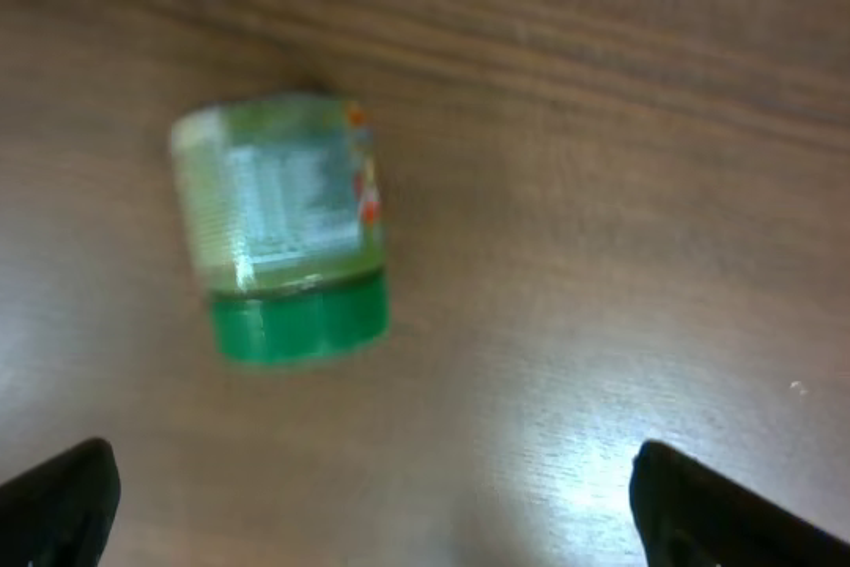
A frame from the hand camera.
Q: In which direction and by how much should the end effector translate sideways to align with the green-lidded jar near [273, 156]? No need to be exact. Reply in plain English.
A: In the left-right direction, the green-lidded jar is displaced from the claw by 29 millimetres left.
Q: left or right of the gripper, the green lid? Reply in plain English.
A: In the photo, the green lid is found to the left of the gripper.
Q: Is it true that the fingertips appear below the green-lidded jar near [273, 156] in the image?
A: Yes.
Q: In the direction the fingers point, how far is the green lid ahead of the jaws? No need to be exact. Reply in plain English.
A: The approach-axis offset between the TCP and the green lid is 72 millimetres.
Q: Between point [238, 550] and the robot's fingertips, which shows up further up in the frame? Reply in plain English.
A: In the frame, the robot's fingertips appear further up.
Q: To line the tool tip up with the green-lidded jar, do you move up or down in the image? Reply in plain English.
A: In this camera frame, the fingers aim at the green-lidded jar once they move up.
